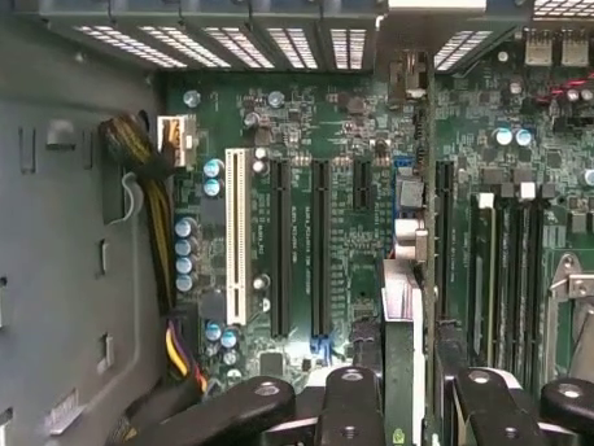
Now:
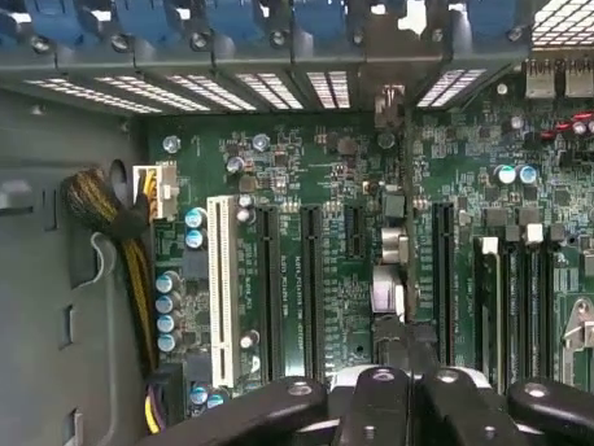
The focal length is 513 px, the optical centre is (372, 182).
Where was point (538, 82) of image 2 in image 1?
[537, 51]
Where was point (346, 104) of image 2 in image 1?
[358, 65]
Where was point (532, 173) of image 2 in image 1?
[527, 136]
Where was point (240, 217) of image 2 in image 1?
[256, 168]
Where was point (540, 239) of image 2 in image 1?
[532, 196]
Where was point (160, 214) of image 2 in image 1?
[182, 162]
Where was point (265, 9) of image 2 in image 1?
out of view
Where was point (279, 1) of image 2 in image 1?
out of view
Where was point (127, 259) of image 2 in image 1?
[150, 203]
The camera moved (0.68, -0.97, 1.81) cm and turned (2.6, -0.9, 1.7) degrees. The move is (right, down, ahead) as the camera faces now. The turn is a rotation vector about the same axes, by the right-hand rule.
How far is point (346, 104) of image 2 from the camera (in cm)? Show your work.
Match in image 1: (358, 65)
Lens distortion: small
With the camera's turn undone = (358, 65) rotated by (-2.6, 0.9, -1.7) degrees = (363, 90)
Parallax in x = 363 − 346 = 17 px
Pixels from centre = 363 − 372 = -9 px
Depth = (focal length × move right − pixels from centre × move ahead) / parallax = (513 × 0.68 − (-9) × 1.81) / 17 = (348.84 − (-16.29)) / 17 = 365.13 / 17 = 21.5 cm
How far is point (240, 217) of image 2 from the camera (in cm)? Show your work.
Match in image 1: (256, 168)
Lens distortion: small
With the camera's turn undone = (256, 168) rotated by (-2.6, 0.9, -1.7) degrees = (264, 195)
Parallax in x = 264 − 240 = 24 px
Pixels from centre = 264 − 372 = -108 px
Depth = (focal length × move right − pixels from centre × move ahead) / parallax = (513 × 0.68 − (-108) × 1.81) / 24 = (348.84 − (-195.48)) / 24 = 544.32 / 24 = 22.7 cm
